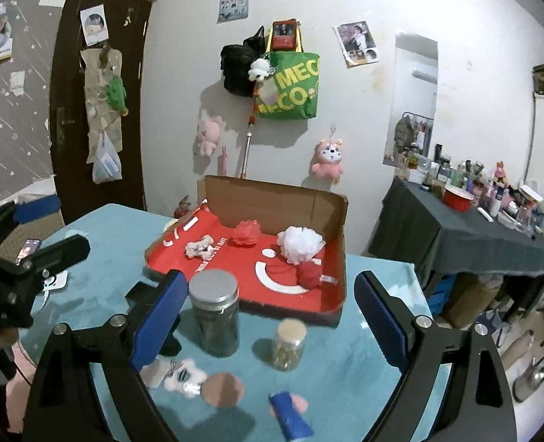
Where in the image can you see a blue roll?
(291, 416)

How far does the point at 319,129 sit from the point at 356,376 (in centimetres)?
124.5

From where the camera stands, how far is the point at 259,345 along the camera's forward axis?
0.31 meters

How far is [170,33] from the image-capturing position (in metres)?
1.11

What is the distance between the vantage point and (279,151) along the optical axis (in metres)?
1.35

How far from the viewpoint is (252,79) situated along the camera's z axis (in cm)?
97.7

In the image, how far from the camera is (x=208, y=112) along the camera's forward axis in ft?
4.38

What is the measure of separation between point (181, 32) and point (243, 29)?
0.48 meters

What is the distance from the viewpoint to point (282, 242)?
19.67 inches

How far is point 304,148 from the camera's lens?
4.291ft

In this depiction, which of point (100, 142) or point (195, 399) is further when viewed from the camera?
point (100, 142)

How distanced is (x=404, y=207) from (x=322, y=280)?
856 millimetres

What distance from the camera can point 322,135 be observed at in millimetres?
1249

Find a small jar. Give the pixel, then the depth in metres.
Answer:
(289, 345), 0.240 metres

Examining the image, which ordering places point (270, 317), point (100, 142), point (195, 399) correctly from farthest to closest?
point (100, 142), point (270, 317), point (195, 399)

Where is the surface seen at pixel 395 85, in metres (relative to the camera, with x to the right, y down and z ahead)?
(0.715, -0.764, 1.010)

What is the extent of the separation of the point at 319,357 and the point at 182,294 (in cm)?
27.3

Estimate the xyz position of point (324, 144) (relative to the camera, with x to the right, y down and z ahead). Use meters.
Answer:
(0.294, -0.424, 1.218)

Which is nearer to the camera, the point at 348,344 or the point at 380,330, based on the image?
the point at 380,330
